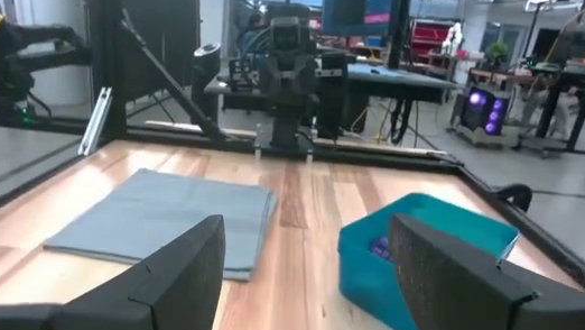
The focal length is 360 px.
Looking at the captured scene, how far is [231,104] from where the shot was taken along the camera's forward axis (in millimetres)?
1104

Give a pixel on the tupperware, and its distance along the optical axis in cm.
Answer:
(370,281), 34.2 cm

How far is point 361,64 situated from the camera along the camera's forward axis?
1.442 metres

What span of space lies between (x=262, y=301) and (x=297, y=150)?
1.430 ft

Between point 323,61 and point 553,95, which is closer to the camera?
point 323,61

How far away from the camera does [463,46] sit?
15.687 ft

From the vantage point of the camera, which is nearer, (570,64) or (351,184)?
(351,184)

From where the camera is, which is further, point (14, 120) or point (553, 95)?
point (553, 95)

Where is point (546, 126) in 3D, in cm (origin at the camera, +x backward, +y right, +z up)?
(-423.2, 286.5, 43.7)

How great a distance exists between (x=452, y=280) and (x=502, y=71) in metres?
5.276

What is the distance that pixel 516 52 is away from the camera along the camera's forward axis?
178.20 inches

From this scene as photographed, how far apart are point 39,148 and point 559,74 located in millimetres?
4774

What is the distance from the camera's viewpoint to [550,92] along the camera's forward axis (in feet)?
13.503

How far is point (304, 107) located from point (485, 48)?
483.1cm

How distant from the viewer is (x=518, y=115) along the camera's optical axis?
14.785ft

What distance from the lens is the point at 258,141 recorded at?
0.763m

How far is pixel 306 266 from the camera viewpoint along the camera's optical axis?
1.360 feet

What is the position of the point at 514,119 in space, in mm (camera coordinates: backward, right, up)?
(-4476, 2664, 545)
